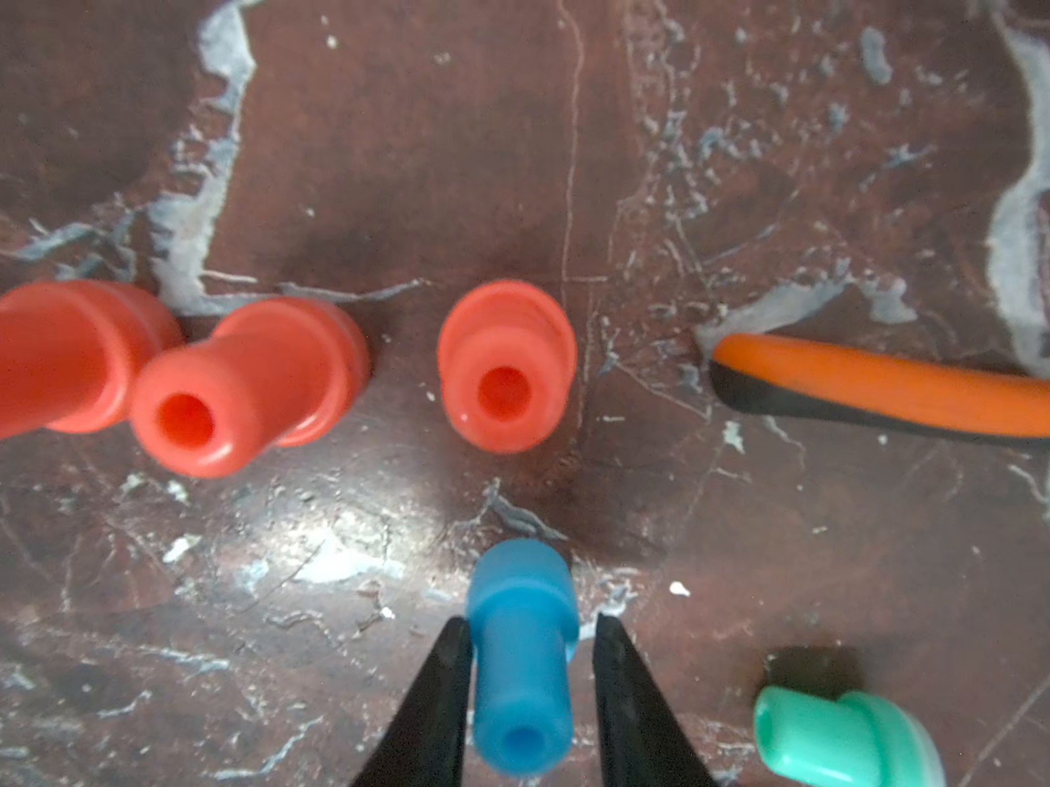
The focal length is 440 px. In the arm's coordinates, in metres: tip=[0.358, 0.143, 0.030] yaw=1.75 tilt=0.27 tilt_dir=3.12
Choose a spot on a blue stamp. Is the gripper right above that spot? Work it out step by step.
Blue stamp: pixel (522, 681)
Where the gripper would land: (534, 638)
Gap right in the image ≈ -0.003 m
Gap up in the image ≈ 0.007 m (measured in the arm's xy plane; from this camera angle, the point appears below the landing spot)
Image right, in the arm's axes = (cos(yaw), sin(yaw)) = (cos(1.75), sin(1.75)) = (-0.178, 0.984)
Image up, in the arm's axes = (-sin(yaw), cos(yaw)) = (-0.984, -0.178)
Move = gap right · image right + gap up · image up = -0.003 · (-0.178, 0.984) + 0.007 · (-0.984, -0.178) = (-0.006, -0.004) m
New position = tip + move = (0.358, 0.143) + (-0.006, -0.004) = (0.352, 0.139) m
Length of the move = √((-0.006)² + (-0.004)²) = 0.007 m
Lined up (within 0.02 m)? 0.007 < 0.02, so yes
